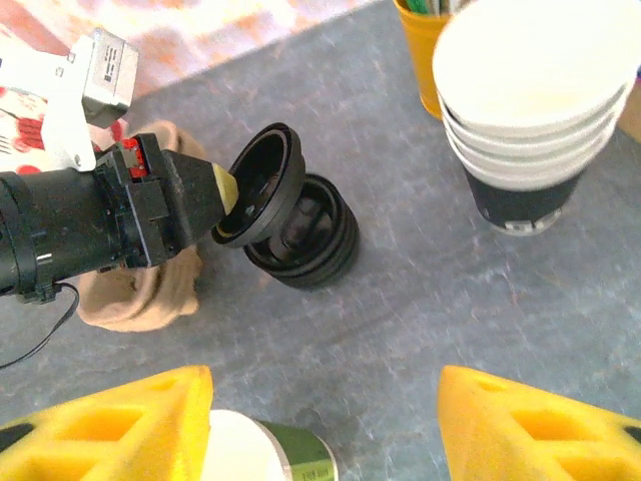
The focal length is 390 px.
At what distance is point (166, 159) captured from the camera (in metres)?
0.23

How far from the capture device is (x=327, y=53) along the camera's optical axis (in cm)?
48.1

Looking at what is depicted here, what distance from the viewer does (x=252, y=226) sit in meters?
0.24

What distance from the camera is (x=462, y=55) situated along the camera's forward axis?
0.19 m

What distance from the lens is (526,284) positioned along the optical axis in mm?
290

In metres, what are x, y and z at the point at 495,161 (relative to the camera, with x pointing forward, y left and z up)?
(0.202, -0.088, 0.039)

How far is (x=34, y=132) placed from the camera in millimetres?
442

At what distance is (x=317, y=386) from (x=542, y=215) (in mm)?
214

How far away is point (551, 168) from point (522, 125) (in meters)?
0.05

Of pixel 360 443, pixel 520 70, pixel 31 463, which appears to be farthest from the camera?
pixel 360 443

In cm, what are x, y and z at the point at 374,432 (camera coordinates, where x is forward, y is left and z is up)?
(29.1, -3.7, -14.6)

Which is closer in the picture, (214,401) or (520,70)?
(520,70)

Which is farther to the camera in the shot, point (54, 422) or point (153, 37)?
point (153, 37)

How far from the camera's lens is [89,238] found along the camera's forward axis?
0.19m

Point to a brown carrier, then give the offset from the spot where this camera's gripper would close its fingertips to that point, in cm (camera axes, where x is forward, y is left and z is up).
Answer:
[140,295], offset (23.2, 15.4, -1.3)

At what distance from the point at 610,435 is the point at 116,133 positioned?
0.64m

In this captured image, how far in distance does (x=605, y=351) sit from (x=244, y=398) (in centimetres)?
27.7

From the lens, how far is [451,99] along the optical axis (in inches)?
7.31
